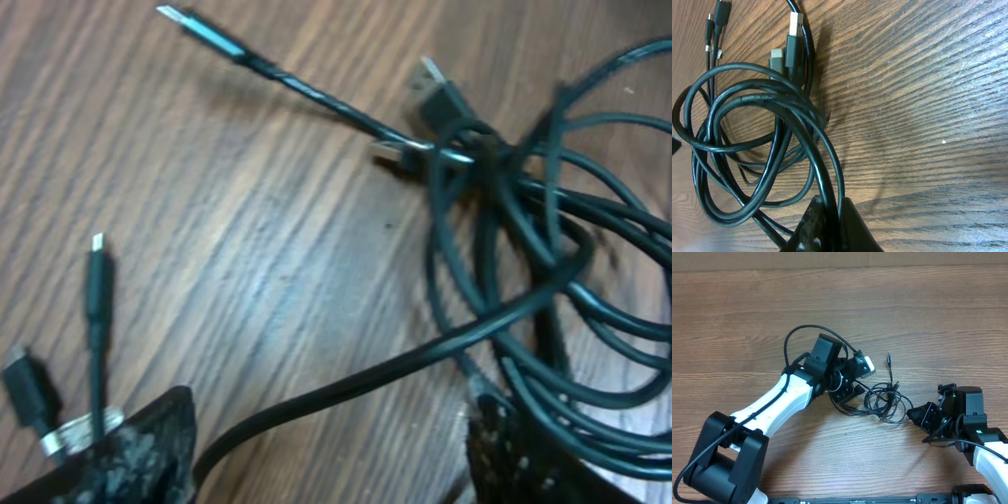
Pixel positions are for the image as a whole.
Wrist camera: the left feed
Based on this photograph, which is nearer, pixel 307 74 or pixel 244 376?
pixel 244 376

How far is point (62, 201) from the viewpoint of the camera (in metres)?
0.18

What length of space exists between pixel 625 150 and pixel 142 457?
0.685ft

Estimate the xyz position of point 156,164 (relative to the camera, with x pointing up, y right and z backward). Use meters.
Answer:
(0.035, -0.072, -0.181)

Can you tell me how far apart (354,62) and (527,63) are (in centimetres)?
7.6

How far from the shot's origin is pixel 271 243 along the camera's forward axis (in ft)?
0.58

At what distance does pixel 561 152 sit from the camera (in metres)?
0.17

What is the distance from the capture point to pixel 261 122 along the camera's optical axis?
0.615 ft

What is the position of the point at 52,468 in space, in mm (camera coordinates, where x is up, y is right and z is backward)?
(-74, -97, -154)

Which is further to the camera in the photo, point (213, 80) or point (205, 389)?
point (213, 80)

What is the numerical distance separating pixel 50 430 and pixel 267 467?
0.245ft

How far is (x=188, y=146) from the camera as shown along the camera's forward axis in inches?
7.24

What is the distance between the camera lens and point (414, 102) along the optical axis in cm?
19.2

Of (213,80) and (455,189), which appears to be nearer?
(455,189)

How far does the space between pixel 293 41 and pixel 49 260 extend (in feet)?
0.44

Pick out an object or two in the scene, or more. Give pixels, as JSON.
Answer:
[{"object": "single black strand", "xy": [309, 406]}, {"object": "cables", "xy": [592, 280]}]

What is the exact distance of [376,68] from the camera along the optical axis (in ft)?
0.64

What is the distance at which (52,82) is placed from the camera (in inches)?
7.42
